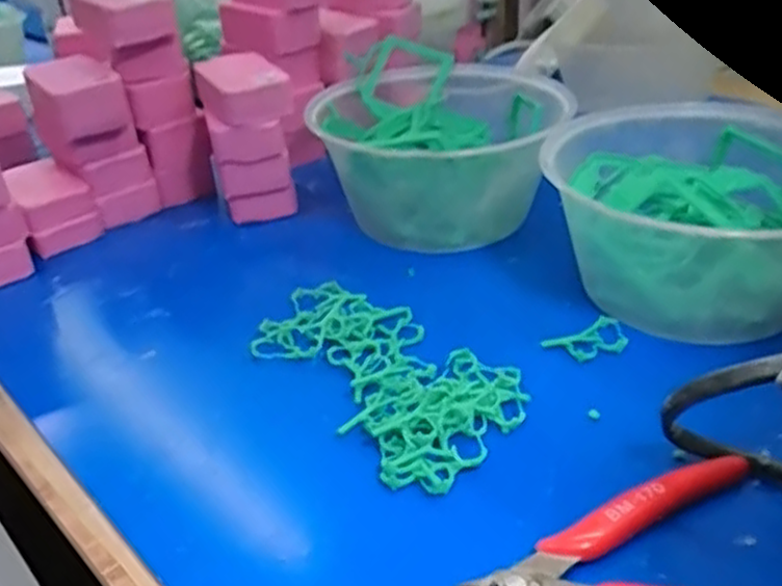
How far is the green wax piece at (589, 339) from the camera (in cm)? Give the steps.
Edges: (545, 348), (614, 318)
Actual span ≈ 3.8 cm
Span in the image = √((614 - 545)² + (348 - 318)²) = 75 px
Focal length ≈ 770 px
Depth = focal length · actual span / span in the image = 770 · 3.8 / 75 = 39.0 cm
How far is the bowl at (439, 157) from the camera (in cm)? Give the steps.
Edges: (304, 110), (576, 110)
Actual span ≈ 18.4 cm
Span in the image = 576 - 304 = 272 px
Depth = focal length · actual span / span in the image = 770 · 18.4 / 272 = 52.1 cm
